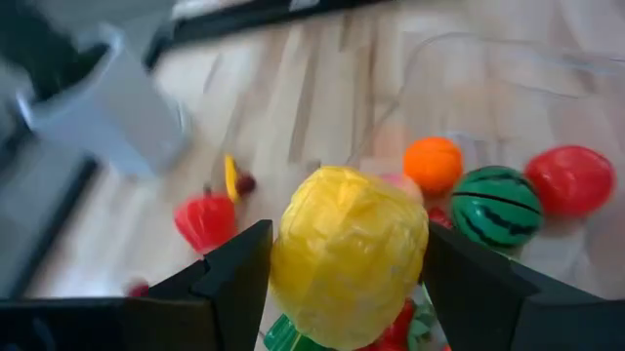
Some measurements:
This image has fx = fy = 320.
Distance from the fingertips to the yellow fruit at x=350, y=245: 2.7 cm.
